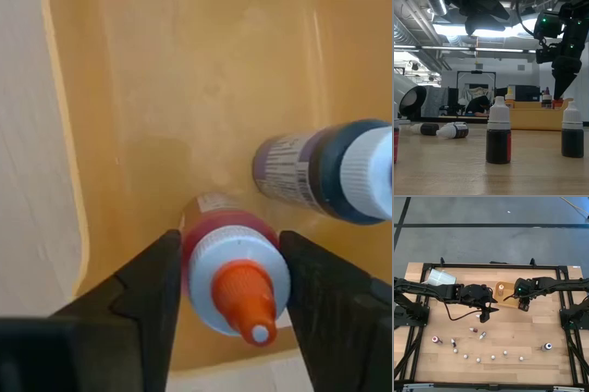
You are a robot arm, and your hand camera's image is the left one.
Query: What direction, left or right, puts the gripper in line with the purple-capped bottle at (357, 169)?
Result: Right
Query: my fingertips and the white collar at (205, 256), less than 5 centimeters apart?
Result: Yes
